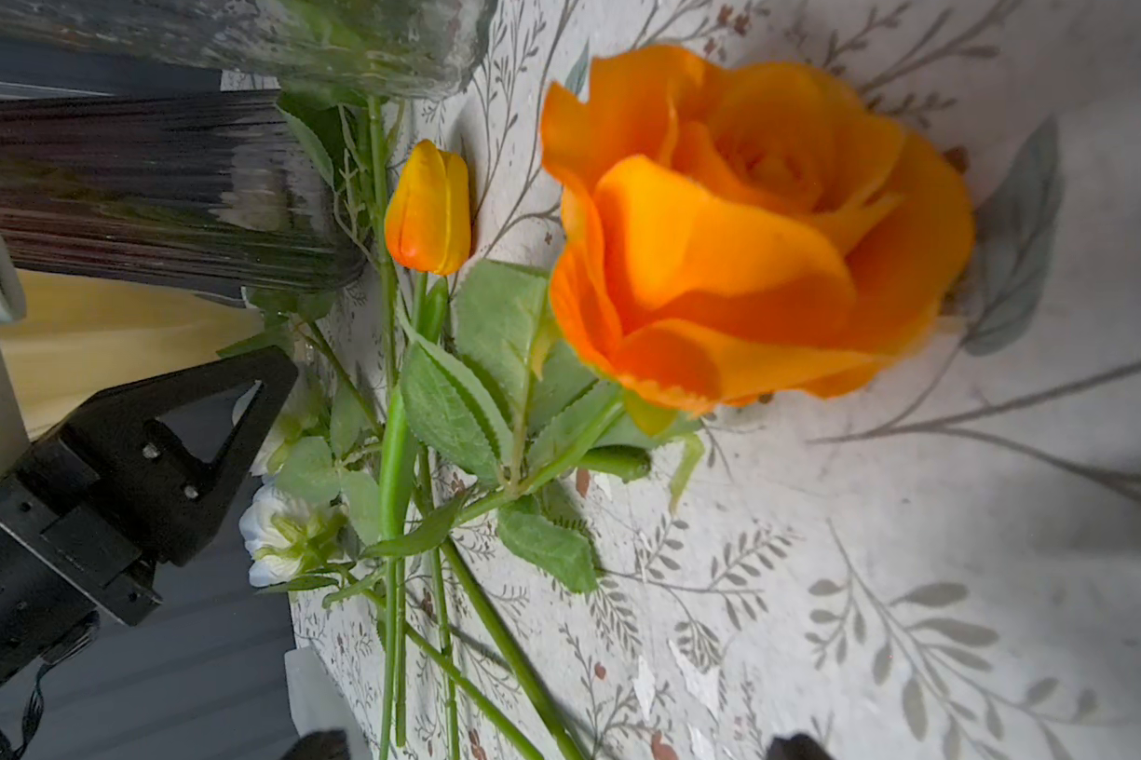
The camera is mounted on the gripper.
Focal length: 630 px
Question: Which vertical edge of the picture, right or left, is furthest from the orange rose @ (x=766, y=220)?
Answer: left

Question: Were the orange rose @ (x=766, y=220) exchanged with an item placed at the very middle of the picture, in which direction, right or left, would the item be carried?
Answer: right

